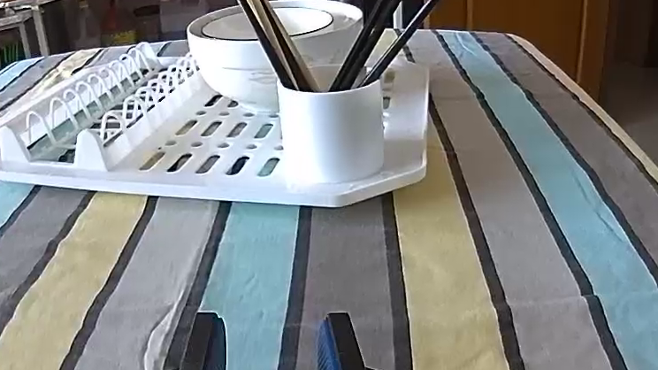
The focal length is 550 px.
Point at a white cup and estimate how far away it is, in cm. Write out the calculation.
Location: (332, 133)
Edge pixels: (281, 136), (383, 130)
Size in the image = √((383 - 281)² + (136 - 130)²) = 102 px
Physical size ≈ 6.5 cm
Depth = focal length · physical size / size in the image = 550 · 6.5 / 102 = 35.0 cm
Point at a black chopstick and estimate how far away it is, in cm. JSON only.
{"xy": [371, 77], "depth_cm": 33.2}
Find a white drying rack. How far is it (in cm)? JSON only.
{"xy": [140, 125], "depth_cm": 43.6}
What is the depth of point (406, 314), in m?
0.255
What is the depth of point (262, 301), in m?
0.272
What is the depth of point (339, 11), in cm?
48.9
